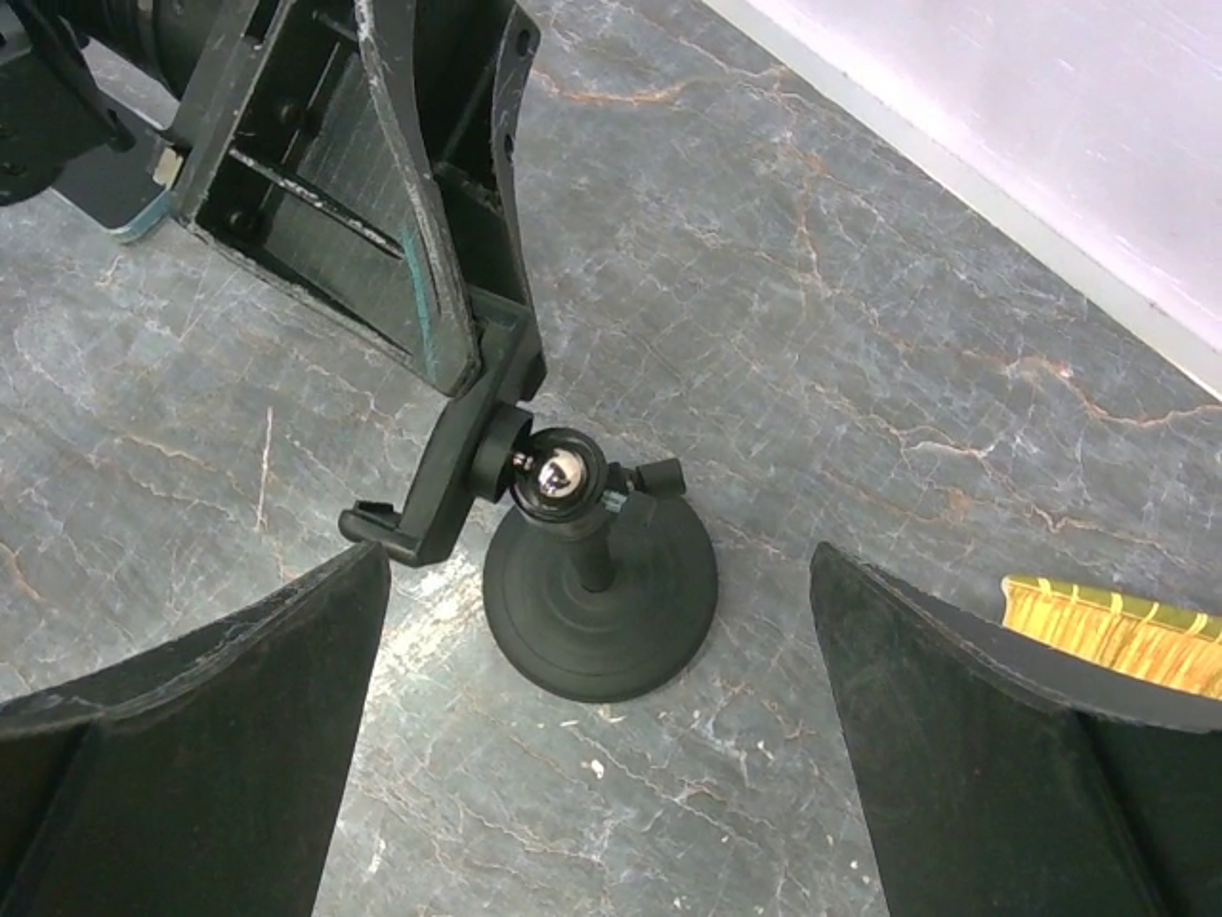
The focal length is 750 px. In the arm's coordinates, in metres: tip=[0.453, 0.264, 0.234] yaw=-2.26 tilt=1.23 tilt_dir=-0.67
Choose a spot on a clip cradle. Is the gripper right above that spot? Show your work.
Clip cradle: pixel (443, 488)
Where the gripper would land: (623, 665)
Error right in the picture ≈ -0.041 m
Error up in the picture ≈ 0.027 m
Picture right, in the arm's axes = (cos(yaw), sin(yaw)) = (cos(-2.26), sin(-2.26)) = (-0.636, -0.772)
Picture up, in the arm's axes = (-sin(yaw), cos(yaw)) = (0.772, -0.636)
Move = error right × picture right + error up × picture up = -0.041 × (-0.636, -0.772) + 0.027 × (0.772, -0.636) = (0.047, 0.014) m
New position = tip + move = (0.453, 0.264) + (0.047, 0.014) = (0.500, 0.278) m
Length of the move = √(0.047² + 0.014²) = 0.049 m
Lined up (within 0.02 m)? 0.049 ≥ 0.02, so no
